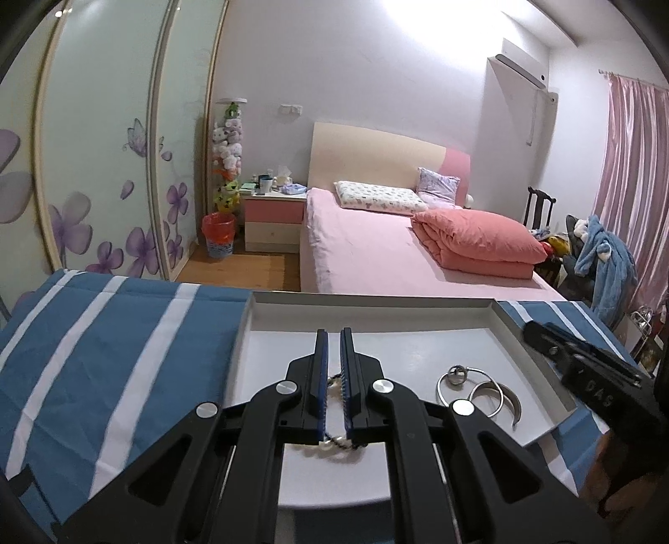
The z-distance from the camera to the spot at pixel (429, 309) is 302 millimeters.
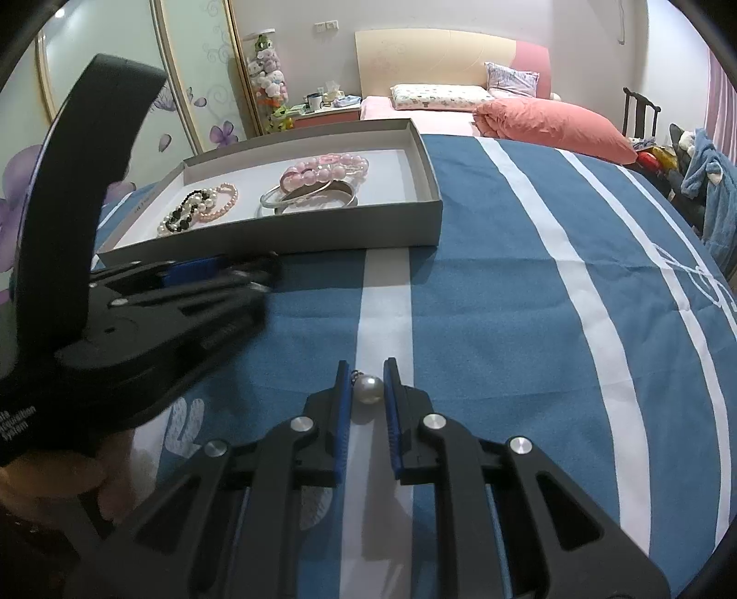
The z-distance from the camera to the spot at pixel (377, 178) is 246 millimeters.
